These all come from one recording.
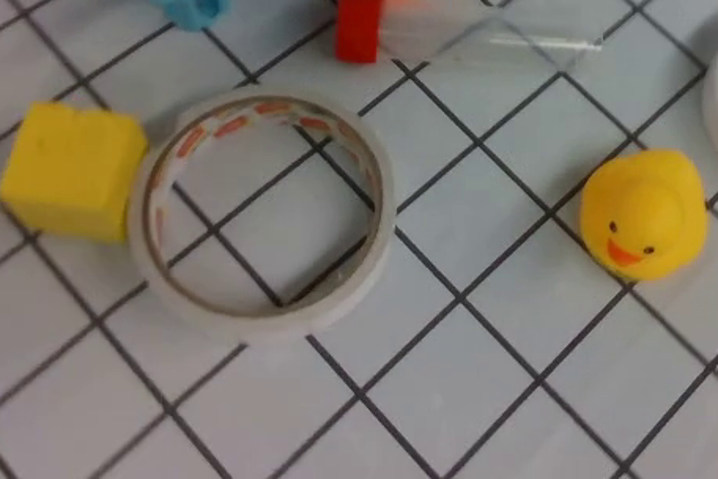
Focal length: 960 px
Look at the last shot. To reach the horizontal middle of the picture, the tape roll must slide right.
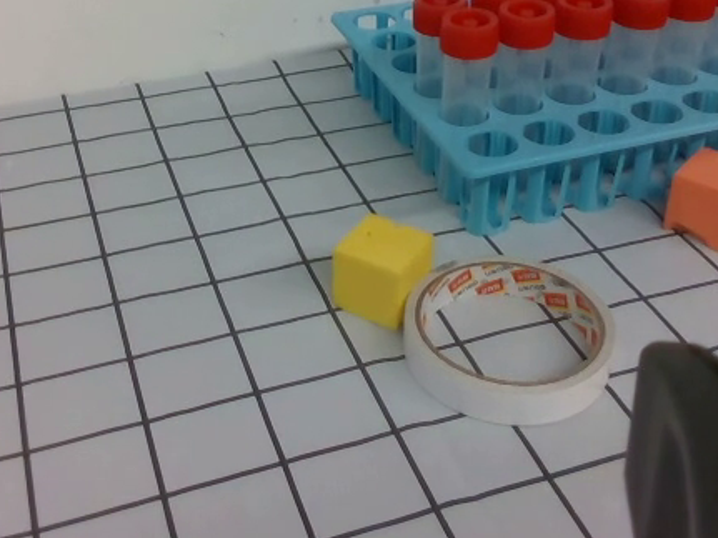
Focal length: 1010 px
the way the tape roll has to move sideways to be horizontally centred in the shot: left.
